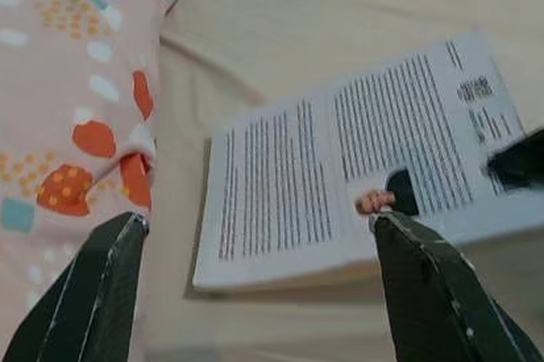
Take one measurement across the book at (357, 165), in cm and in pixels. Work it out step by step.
True size ≈ 20.5 cm
Edges: (205, 202), (521, 127)
Size in pixels = √((521 − 205)² + (202 − 127)²) = 325 px
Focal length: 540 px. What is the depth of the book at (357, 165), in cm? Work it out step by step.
Depth = focal length × true size ÷ size in pixels = 540 × 20.5 ÷ 325 = 34.1 cm
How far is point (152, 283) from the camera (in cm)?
34.3
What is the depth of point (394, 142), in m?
0.352
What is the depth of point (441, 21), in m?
0.563
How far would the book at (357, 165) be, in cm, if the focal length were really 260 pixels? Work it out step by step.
Depth = focal length × true size ÷ size in pixels = 260 × 20.5 ÷ 325 = 16.4 cm
